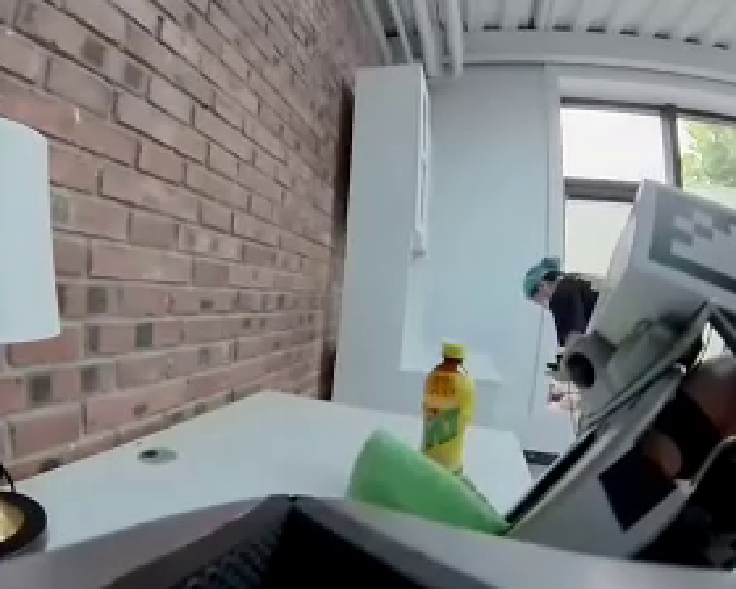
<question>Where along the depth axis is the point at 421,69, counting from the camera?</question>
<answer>151 cm</answer>
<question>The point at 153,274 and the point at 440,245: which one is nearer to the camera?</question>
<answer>the point at 153,274</answer>
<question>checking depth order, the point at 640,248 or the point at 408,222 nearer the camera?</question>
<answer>the point at 640,248</answer>
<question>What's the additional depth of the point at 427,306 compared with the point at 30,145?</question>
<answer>253 cm</answer>
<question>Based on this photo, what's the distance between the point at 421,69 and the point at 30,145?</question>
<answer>158 cm</answer>
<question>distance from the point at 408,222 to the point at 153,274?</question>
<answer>106 cm</answer>
